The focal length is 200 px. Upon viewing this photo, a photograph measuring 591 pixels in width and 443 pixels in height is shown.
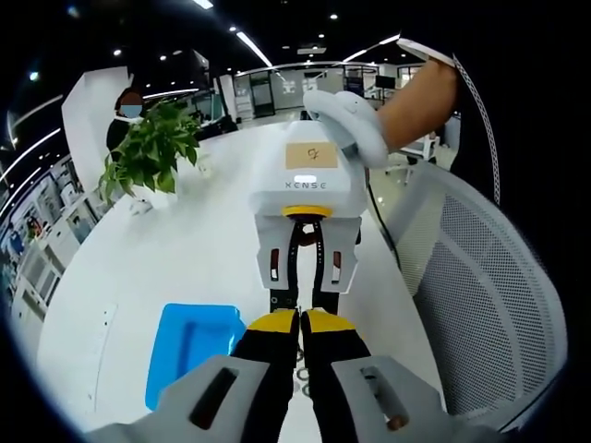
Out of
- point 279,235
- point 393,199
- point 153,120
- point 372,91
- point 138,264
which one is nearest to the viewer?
point 279,235

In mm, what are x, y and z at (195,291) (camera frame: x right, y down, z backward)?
(-183, 120, -293)

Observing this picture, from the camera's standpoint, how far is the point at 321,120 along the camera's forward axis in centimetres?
10.4

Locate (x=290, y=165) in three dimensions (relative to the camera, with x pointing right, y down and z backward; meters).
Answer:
(-0.004, -0.028, -0.093)

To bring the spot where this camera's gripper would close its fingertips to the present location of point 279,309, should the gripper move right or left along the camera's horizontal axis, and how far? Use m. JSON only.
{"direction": "left", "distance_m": 0.020}

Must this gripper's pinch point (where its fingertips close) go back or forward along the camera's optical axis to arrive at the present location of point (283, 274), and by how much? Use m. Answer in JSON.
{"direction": "forward", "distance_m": 0.040}

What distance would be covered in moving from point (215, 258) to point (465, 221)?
43.7cm

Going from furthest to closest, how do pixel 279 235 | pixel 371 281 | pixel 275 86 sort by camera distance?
pixel 275 86 > pixel 371 281 > pixel 279 235

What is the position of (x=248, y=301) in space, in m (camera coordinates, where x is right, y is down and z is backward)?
(-0.077, 0.121, -0.276)

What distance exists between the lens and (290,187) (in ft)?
0.302

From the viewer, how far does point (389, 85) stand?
3.552m

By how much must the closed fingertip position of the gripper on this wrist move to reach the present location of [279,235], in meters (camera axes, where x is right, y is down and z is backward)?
(-0.020, -0.048, -0.040)

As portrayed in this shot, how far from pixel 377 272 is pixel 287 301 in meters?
0.190

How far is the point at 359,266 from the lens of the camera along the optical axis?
0.304 m

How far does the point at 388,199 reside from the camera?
1.777m

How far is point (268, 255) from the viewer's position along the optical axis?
158 mm

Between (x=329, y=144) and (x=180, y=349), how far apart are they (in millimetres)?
313

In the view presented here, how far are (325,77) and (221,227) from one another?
20.588 ft

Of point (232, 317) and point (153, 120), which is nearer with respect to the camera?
point (232, 317)

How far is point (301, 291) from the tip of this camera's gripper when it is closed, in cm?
17.2

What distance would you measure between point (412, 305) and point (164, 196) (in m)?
0.720

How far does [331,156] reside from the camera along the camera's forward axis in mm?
93

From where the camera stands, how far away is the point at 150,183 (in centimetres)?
42.3

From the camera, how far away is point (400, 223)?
0.334 m

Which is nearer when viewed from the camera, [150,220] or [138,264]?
[138,264]

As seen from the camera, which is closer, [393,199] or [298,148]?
[298,148]

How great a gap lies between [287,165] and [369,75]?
6.326 m
